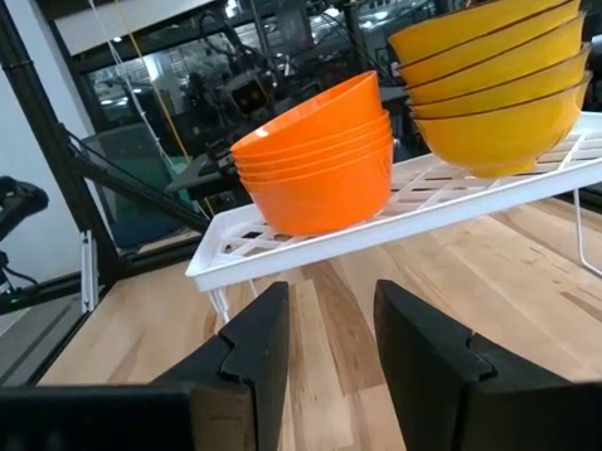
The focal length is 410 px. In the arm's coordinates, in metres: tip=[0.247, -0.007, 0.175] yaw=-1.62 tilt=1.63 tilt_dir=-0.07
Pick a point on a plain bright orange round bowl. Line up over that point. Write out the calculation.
Plain bright orange round bowl: at (367, 145)
Where the gripper would land: below the image
Gap right in the image: about 0.043 m
Gap up in the image: about 0.172 m
Image right, in the arm's axes = (cos(yaw), sin(yaw)) = (cos(-1.62), sin(-1.62)) = (-0.049, -0.999)
Image up, in the arm's axes = (-sin(yaw), cos(yaw)) = (0.999, -0.049)
Move = gap right * image right + gap up * image up = 0.043 * (-0.049, -0.999) + 0.172 * (0.999, -0.049) = (0.170, -0.051) m
Goal = tip + move = (0.247, -0.007) + (0.170, -0.051) = (0.417, -0.058) m
Distance to move = sqrt(0.170^2 + (-0.051)^2) = 0.177 m
Lined up before the move (within 0.02 m)? 0.177 >= 0.02, so no
